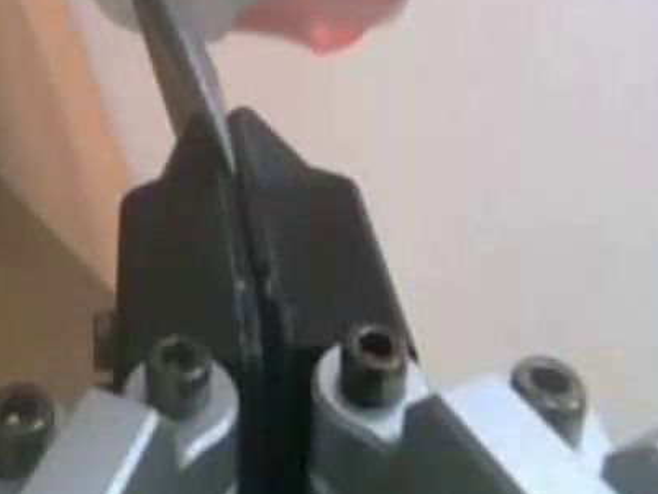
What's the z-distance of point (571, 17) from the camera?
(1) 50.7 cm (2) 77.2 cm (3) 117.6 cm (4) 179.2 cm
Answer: 1
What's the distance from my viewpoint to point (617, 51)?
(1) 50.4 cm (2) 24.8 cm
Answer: 1
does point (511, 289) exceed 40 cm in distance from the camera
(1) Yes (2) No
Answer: 1
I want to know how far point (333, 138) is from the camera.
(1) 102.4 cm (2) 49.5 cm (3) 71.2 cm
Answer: 2
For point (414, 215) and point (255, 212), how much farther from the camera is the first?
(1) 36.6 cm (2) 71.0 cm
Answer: 1
